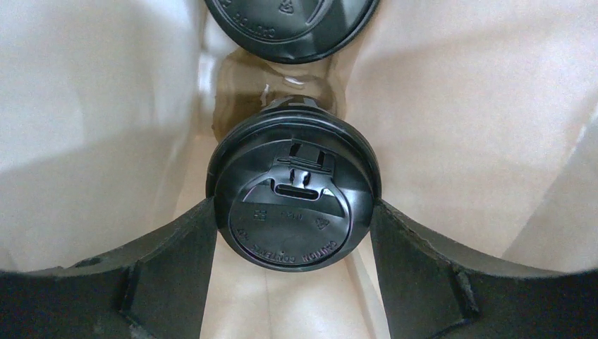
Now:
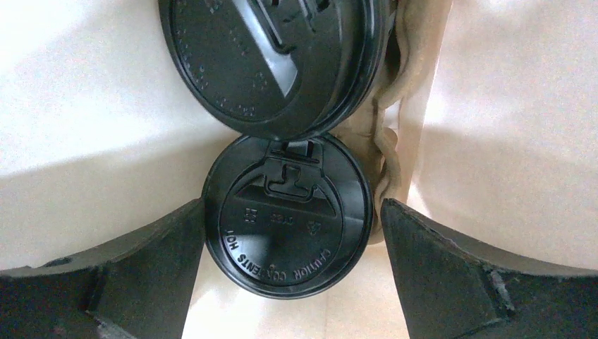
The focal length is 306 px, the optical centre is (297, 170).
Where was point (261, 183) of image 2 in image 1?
moved
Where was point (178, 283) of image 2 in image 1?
on the gripper
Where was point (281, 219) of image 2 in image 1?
moved
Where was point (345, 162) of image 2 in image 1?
moved
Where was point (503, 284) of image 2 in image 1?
on the gripper
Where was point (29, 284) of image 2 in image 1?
on the gripper
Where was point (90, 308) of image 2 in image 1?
on the gripper
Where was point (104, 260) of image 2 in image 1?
on the gripper
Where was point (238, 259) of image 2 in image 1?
moved
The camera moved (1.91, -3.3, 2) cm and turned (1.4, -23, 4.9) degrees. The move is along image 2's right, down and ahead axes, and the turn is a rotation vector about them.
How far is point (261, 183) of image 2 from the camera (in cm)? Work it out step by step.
Same point in image 1: it moved, so can't triangulate
Estimated depth ≈ 13.7 cm
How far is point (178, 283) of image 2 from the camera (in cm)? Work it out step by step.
Same point in image 1: it moves with the camera, so can't triangulate
Estimated depth ≈ 11.1 cm
